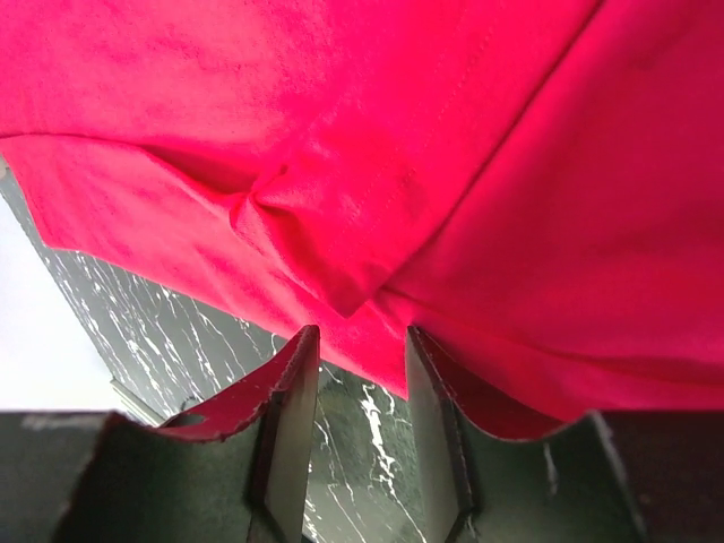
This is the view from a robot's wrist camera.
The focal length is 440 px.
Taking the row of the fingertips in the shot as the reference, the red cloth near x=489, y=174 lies above it.
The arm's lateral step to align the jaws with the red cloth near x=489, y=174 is 3 cm to the right.
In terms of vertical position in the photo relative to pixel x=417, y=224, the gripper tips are further down.
